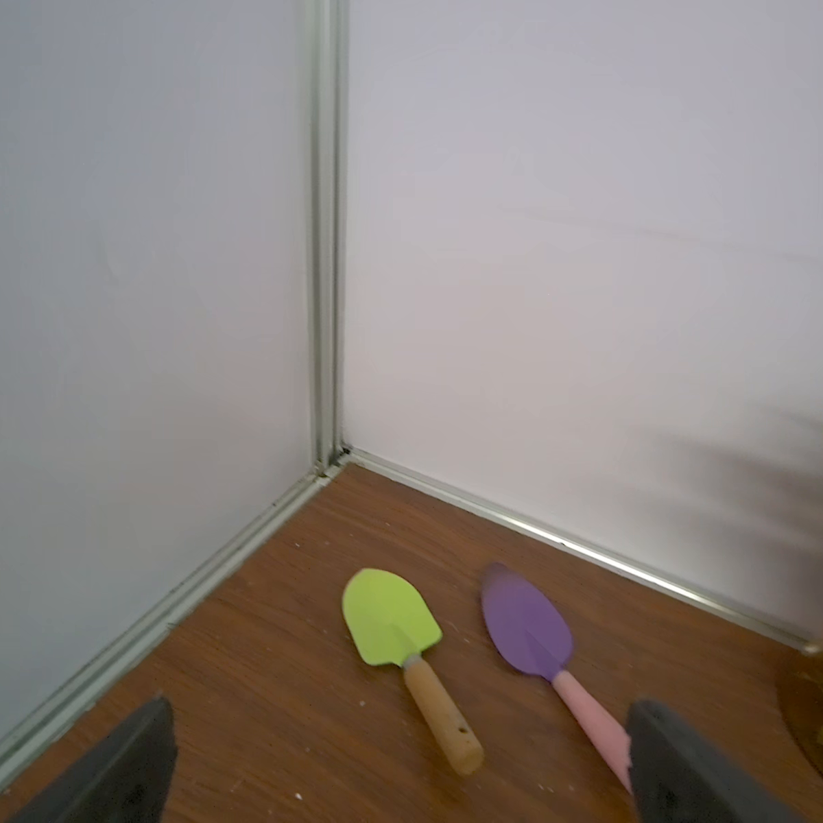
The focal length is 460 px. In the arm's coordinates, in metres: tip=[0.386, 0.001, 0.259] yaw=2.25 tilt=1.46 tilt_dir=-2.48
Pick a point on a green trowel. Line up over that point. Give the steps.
Green trowel: pixel (391, 616)
Spot straight below the gripper: below the picture
Gap right in the picture ≈ 0.029 m
Gap up in the picture ≈ 0.209 m
Picture right, in the arm's axes = (cos(yaw), sin(yaw)) = (cos(2.25), sin(2.25)) = (-0.628, 0.778)
Picture up, in the arm's axes = (-sin(yaw), cos(yaw)) = (-0.778, -0.628)
Move = gap right × picture right + gap up × picture up = 0.029 × (-0.628, 0.778) + 0.209 × (-0.778, -0.628) = (-0.181, -0.109) m
Target = tip + move = (0.386, 0.001) + (-0.181, -0.109) = (0.205, -0.108) m
Length of the move = √((-0.181)² + (-0.109)²) = 0.211 m
Lined up before the move (within 0.02 m)? 0.211 ≥ 0.02, so no
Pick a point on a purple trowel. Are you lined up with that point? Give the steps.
Purple trowel: pixel (524, 626)
Spot straight below the gripper: below the picture
Gap right in the picture ≈ 0.144 m
Gap up in the picture ≈ 0.204 m
Picture right, in the arm's axes = (cos(yaw), sin(yaw)) = (cos(2.25), sin(2.25)) = (-0.628, 0.778)
Picture up, in the arm's axes = (-sin(yaw), cos(yaw)) = (-0.778, -0.628)
Move = gap right × picture right + gap up × picture up = 0.144 × (-0.628, 0.778) + 0.204 × (-0.778, -0.628) = (-0.249, -0.016) m
Target = tip + move = (0.386, 0.001) + (-0.249, -0.016) = (0.137, -0.015) m
Length of the move = √((-0.249)² + (-0.016)²) = 0.250 m
Lined up (within 0.02 m)? 0.250 ≥ 0.02, so no
